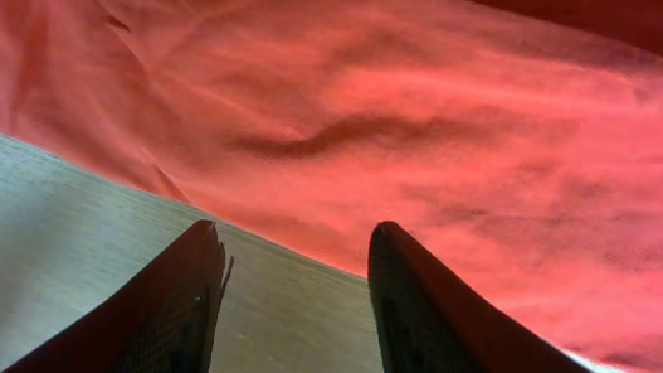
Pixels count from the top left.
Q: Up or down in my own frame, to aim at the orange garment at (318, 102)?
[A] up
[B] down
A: A
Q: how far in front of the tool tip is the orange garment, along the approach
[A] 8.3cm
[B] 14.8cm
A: A
